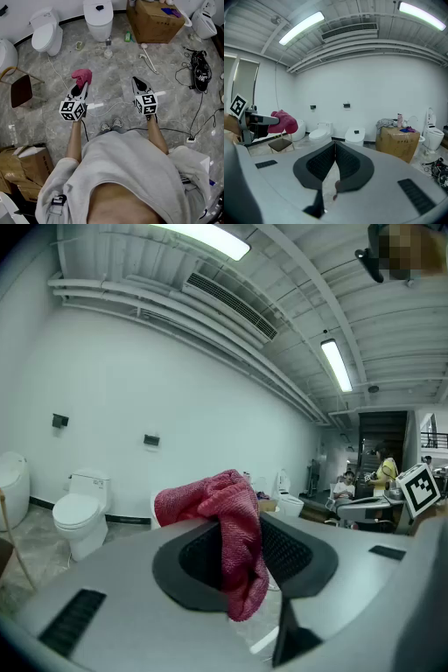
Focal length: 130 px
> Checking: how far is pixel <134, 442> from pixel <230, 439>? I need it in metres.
1.29 metres
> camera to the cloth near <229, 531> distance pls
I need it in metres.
0.09 metres
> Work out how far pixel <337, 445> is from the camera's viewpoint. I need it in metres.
3.62 metres
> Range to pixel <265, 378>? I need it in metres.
2.25 metres
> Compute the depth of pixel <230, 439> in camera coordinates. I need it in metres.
2.03 metres
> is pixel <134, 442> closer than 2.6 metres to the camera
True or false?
true
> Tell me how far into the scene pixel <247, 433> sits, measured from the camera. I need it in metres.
2.18 metres
